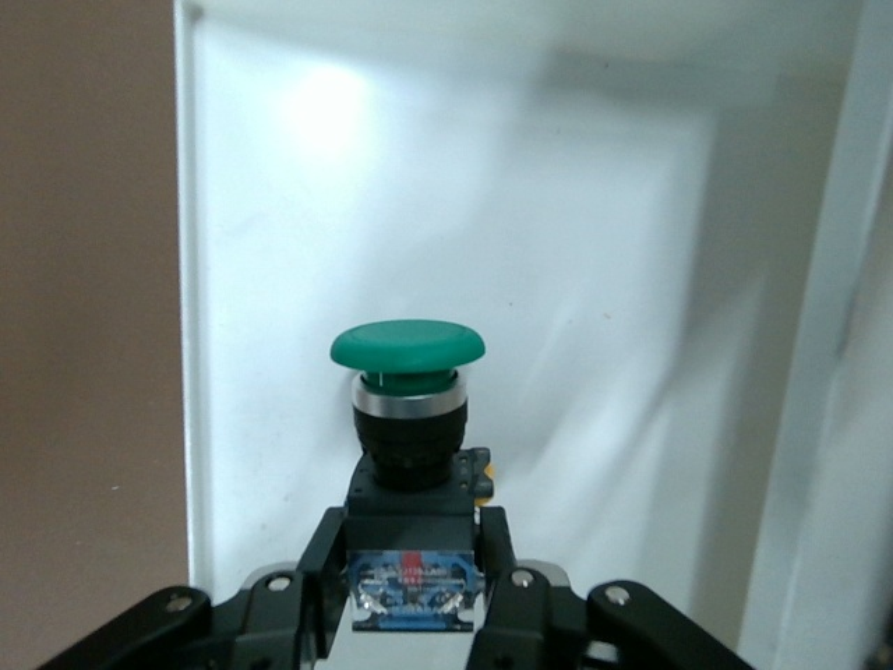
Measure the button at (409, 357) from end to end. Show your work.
True size ≈ 4.0 cm
Opposite edges: (332, 357), (479, 357)
Size in pixels = 479 - 332 = 147 px
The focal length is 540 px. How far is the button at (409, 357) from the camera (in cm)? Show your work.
Distance = focal length * true size / size in pixels = 540 * 4.0 / 147 = 14.7 cm
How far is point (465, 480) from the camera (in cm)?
15.0
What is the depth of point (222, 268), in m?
0.236
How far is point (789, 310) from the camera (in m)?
0.251
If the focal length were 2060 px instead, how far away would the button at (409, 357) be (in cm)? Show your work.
Distance = focal length * true size / size in pixels = 2060 * 4.0 / 147 = 56.1 cm
